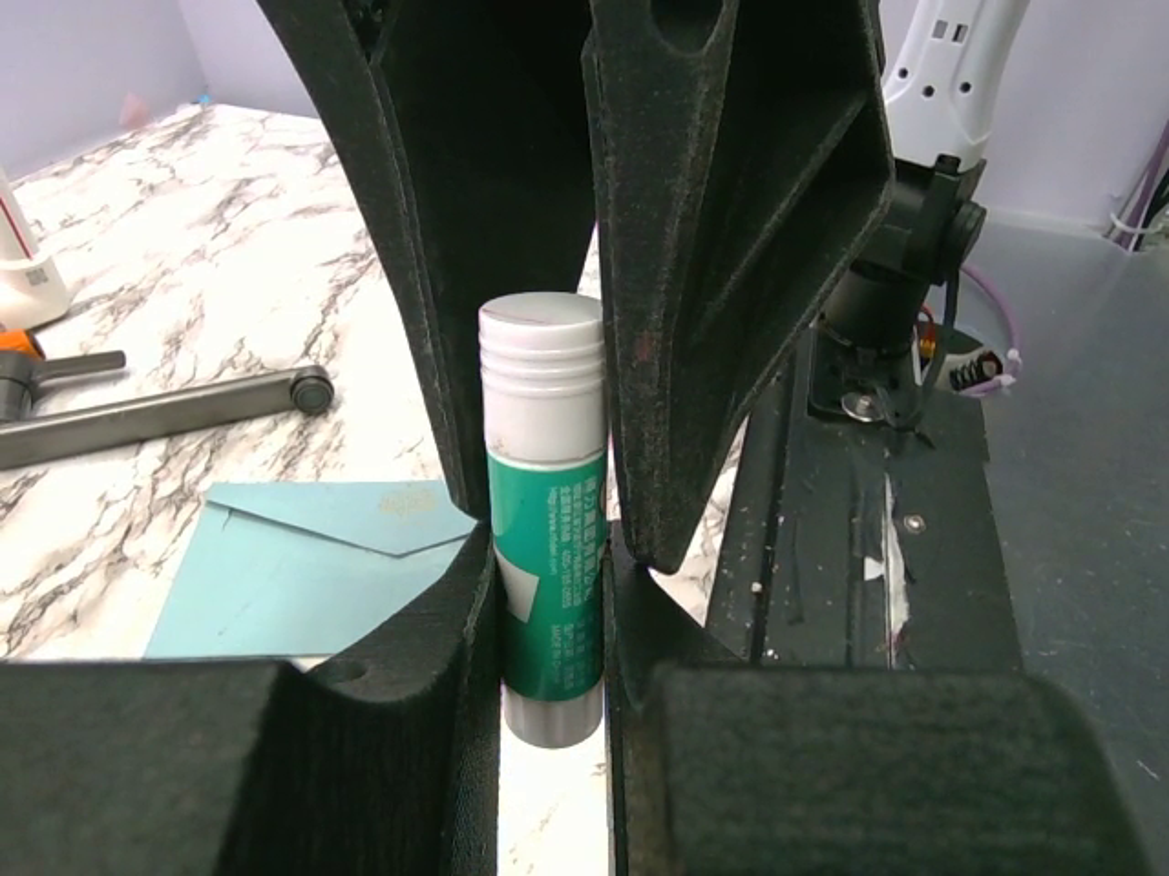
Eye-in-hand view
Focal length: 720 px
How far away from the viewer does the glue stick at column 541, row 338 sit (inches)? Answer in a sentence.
The estimated depth of the glue stick at column 541, row 338 from the camera is 3.9 inches.
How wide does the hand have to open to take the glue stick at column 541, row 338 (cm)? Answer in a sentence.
The estimated width of the glue stick at column 541, row 338 is 1.8 centimetres.
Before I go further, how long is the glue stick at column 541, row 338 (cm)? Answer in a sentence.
The longest measurement of the glue stick at column 541, row 338 is around 7.8 centimetres.
